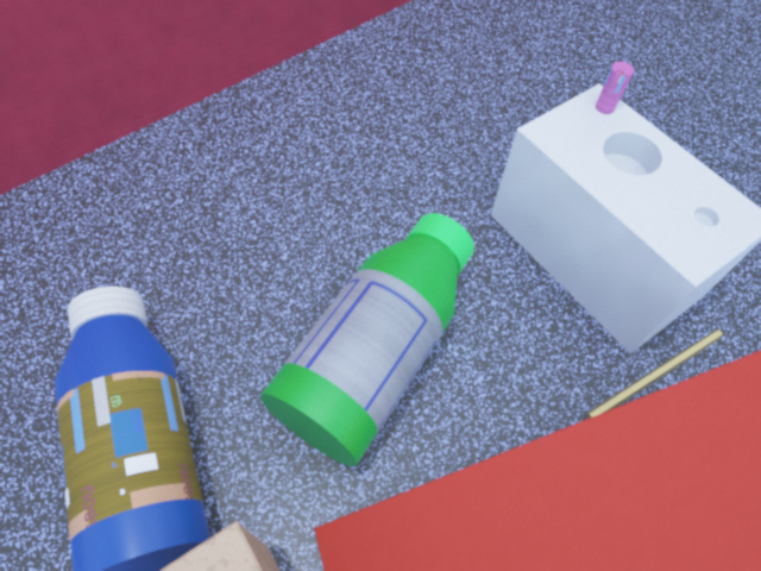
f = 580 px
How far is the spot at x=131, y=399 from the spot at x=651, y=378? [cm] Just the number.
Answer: 22
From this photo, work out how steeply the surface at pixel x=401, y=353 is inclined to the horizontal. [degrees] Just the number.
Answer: 46
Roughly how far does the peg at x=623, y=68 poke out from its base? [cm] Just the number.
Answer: 2
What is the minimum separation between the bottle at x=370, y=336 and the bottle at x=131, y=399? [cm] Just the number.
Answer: 3
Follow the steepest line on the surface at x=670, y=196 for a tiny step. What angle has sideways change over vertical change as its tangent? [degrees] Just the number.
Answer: 90
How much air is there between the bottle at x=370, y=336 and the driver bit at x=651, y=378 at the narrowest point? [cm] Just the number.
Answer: 7
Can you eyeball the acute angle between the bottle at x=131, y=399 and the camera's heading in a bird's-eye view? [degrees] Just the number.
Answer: 23
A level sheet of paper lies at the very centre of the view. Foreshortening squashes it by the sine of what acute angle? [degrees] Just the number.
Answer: 59
